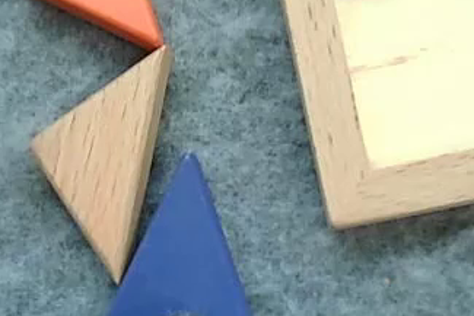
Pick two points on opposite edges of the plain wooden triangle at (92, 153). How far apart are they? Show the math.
Actual span ≈ 2.4 cm
Endpoints: (34, 141), (150, 166)
Span in the image = √((150 − 34)² + (166 − 141)²) = 119 px
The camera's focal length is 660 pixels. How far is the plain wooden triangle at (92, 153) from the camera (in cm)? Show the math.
Distance = focal length × actual span / span in the image = 660 × 2.4 / 119 = 13.3 cm
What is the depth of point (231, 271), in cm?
12.8
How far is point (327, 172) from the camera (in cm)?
12.6
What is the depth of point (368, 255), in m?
0.132
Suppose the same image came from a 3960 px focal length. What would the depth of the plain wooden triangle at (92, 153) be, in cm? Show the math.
Distance = focal length × actual span / span in the image = 3960 × 2.4 / 119 = 79.9 cm
